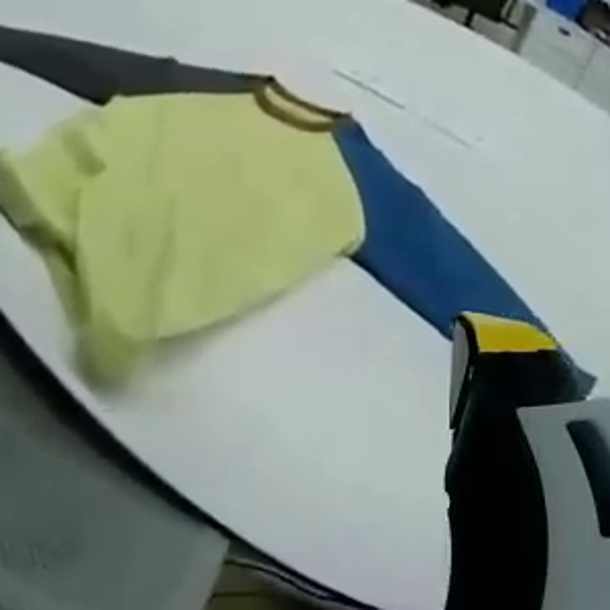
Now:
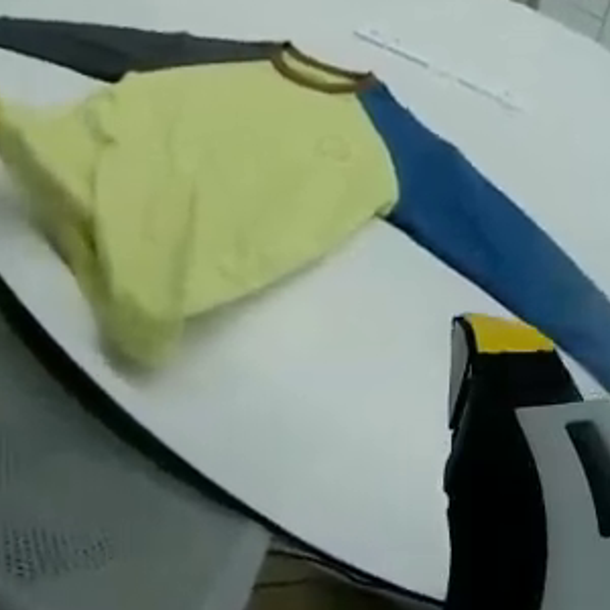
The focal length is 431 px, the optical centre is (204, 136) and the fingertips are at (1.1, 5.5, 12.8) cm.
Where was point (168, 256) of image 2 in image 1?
[145, 278]
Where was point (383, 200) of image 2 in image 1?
[349, 239]
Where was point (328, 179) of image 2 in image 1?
[299, 216]
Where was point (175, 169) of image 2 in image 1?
[157, 195]
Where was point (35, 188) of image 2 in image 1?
[21, 205]
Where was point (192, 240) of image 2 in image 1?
[169, 265]
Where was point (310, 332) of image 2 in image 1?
[273, 359]
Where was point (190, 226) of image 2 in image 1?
[168, 252]
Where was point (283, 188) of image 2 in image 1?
[256, 221]
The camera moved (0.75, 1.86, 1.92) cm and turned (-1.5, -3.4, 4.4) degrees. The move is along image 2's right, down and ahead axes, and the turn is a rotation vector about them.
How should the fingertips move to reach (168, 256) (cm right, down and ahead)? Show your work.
Same point in image 1: (145, 278)
Lens distortion: too large to triangulate
Estimated depth: about 28.5 cm
Right of the camera: about -2.4 cm
Down from the camera: about 8.1 cm
Offset = (right, down, depth) - fingertips = (-2.4, 8.1, 28.5) - (1.1, 5.5, 12.8) = (-3.5, 2.6, 15.7) cm
Is that point where the fingertips would close? no
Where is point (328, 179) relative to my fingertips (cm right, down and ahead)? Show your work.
Same point in image 1: (299, 216)
Lens distortion: small
With the camera's turn undone = (299, 216) rotated by (1.5, 3.4, -4.4) degrees = (331, 197)
Disparity in y = 197 - 179 = 18 px
Pixels from centre = 197 - 136 = 61 px
Depth = (focal length * move down - pixels from centre * move ahead) / disparity = (431 * 1.86 - 61 * 1.92) / 18 = (801.66 - 117.12) / 18 = 684.54 / 18 = 38.0 cm
Right of the camera: about 11.4 cm
Down from the camera: about 3.9 cm
Offset = (right, down, depth) - fingertips = (11.4, 3.9, 38.0) - (1.1, 5.5, 12.8) = (10.3, -1.6, 25.2) cm
Is that point where the fingertips would close? no
